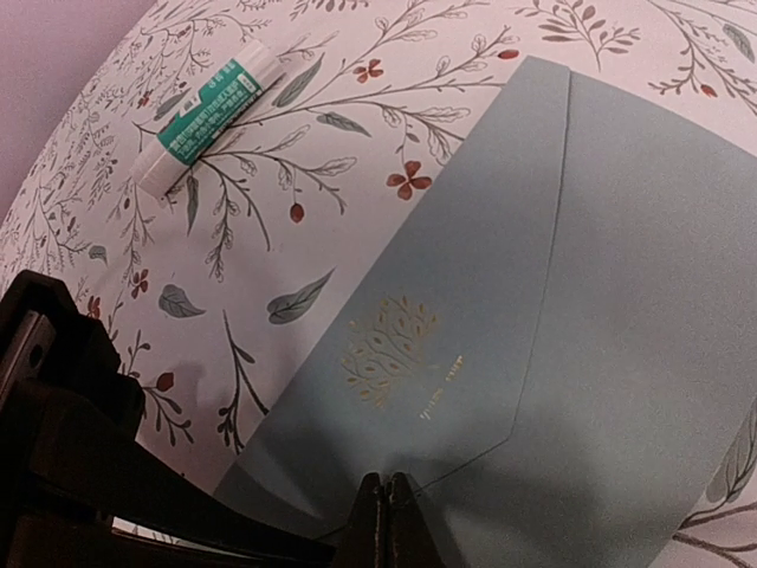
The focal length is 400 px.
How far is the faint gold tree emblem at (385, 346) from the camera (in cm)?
11.4
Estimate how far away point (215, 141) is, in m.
0.178
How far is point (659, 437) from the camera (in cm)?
7.6
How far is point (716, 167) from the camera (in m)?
0.088
